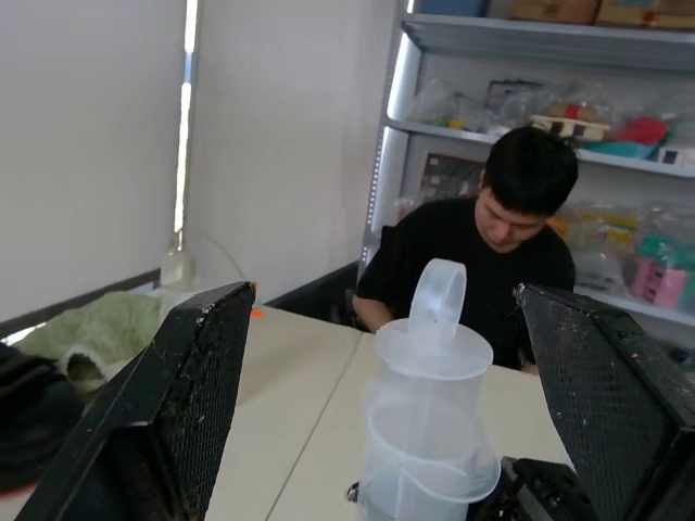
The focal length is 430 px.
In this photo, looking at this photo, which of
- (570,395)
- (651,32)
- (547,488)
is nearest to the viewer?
(570,395)

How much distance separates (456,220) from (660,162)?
932mm

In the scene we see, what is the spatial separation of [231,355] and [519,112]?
5.614ft

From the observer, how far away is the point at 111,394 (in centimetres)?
6.1

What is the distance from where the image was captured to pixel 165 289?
719mm

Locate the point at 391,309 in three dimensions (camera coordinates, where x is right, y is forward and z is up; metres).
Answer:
(0.114, 1.088, -0.118)

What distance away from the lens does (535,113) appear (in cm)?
153.9

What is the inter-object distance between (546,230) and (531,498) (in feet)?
3.153

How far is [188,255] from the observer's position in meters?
0.726

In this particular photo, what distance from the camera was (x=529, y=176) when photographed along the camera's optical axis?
31.87 inches

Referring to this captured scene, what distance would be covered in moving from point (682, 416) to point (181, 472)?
0.072 meters

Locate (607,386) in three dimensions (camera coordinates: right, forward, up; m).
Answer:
(0.044, 0.071, -0.021)

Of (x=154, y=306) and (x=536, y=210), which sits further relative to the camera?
(x=536, y=210)

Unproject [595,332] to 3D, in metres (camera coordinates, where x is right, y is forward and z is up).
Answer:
(0.044, 0.075, -0.012)

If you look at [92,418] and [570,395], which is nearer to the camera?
[92,418]

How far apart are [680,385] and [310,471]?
1.403 ft

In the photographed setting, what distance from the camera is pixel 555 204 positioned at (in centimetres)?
82.5

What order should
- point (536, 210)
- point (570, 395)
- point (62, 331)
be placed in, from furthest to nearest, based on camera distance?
point (536, 210)
point (62, 331)
point (570, 395)

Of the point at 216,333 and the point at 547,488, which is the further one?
the point at 547,488

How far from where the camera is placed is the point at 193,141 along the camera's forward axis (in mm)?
1066

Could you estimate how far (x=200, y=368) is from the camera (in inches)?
2.76

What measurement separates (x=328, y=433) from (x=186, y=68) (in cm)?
88.6

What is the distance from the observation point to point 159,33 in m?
0.897
